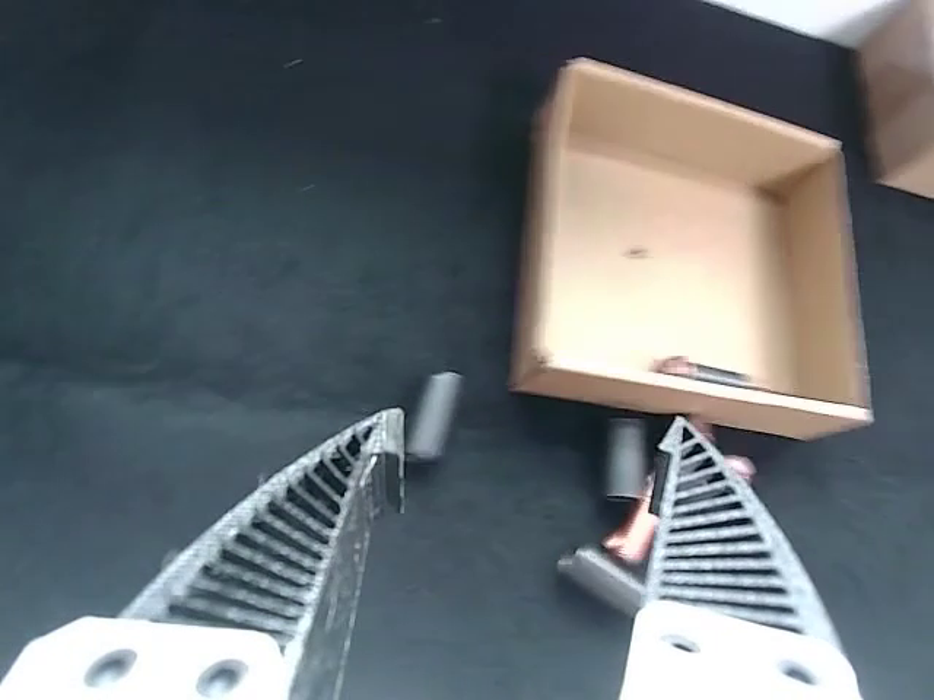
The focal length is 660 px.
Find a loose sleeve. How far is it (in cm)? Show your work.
Pixel: (434, 413)
Edges: (417, 461), (444, 371)
Span in the image = sqrt((444 - 417)^2 + (461 - 371)^2) = 94 px
True span ≈ 3.9 cm
Distance from the camera = focal length * true span / span in the image = 660 * 3.9 / 94 = 27.4 cm
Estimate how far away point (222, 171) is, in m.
0.29
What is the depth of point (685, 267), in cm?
33.9
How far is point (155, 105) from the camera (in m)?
0.30
